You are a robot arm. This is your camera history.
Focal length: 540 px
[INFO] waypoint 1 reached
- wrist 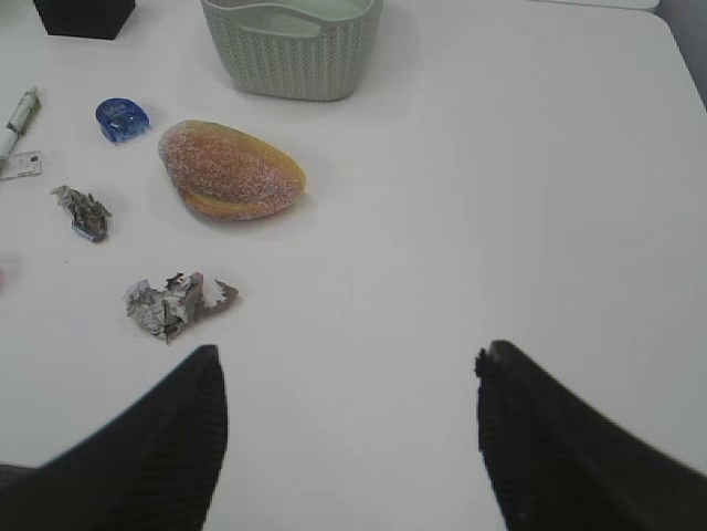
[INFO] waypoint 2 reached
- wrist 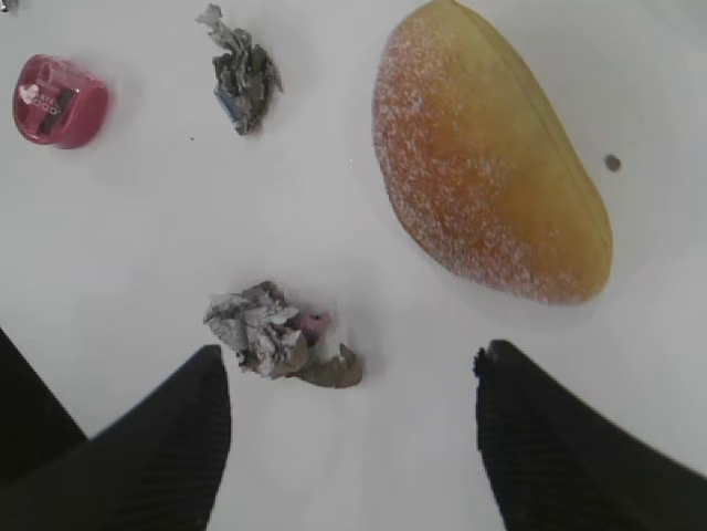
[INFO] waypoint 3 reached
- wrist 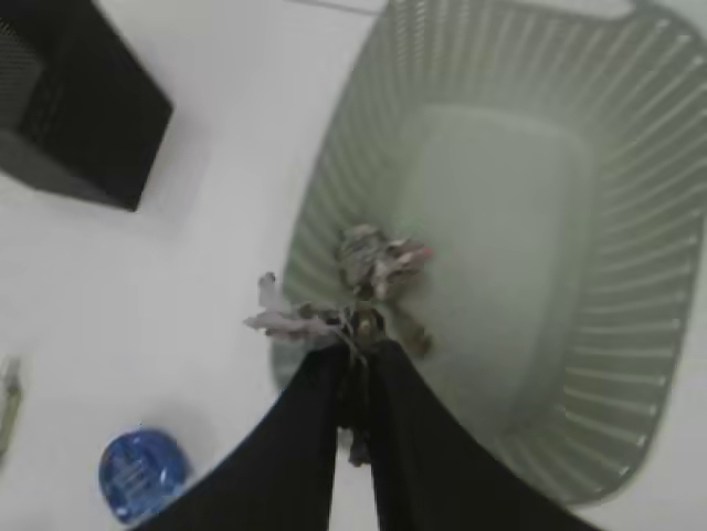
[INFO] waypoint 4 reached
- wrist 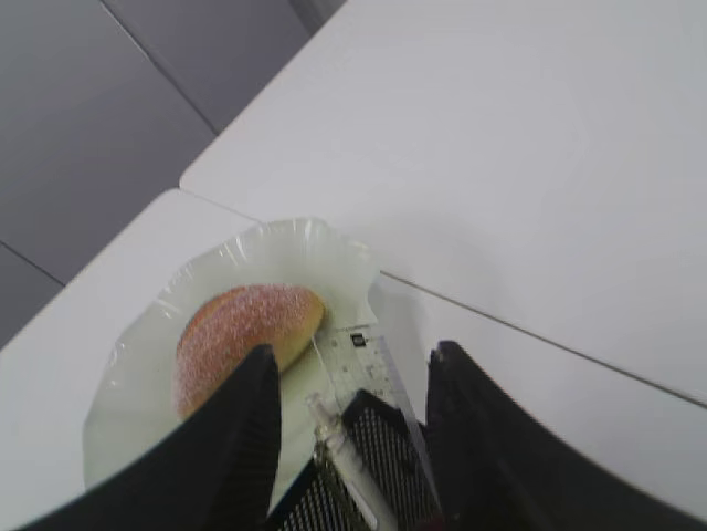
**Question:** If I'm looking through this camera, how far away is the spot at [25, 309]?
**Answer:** In this image, the depth of the spot at [25, 309] is roughly 1009 mm.

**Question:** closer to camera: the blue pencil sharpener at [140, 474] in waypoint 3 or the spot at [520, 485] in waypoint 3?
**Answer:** Of the spot at [520, 485] in waypoint 3 and the blue pencil sharpener at [140, 474] in waypoint 3, the one nearer the lens is the spot at [520, 485] in waypoint 3.

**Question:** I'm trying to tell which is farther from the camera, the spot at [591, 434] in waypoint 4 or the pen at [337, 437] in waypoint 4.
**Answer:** Between the spot at [591, 434] in waypoint 4 and the pen at [337, 437] in waypoint 4, the greater distance from the camera belongs to the spot at [591, 434] in waypoint 4.

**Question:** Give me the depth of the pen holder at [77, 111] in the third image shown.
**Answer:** Judging by eye, the pen holder at [77, 111] in the third image shown is 253 mm from the camera.

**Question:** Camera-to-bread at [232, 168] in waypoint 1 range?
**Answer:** Looking through the camera, the bread at [232, 168] in waypoint 1 is about 382 mm away.

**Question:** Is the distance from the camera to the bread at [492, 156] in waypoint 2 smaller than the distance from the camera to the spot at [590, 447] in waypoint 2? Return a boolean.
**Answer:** false

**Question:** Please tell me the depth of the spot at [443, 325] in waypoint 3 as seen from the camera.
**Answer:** Seen from the camera, the spot at [443, 325] in waypoint 3 lies at a depth of 293 mm.

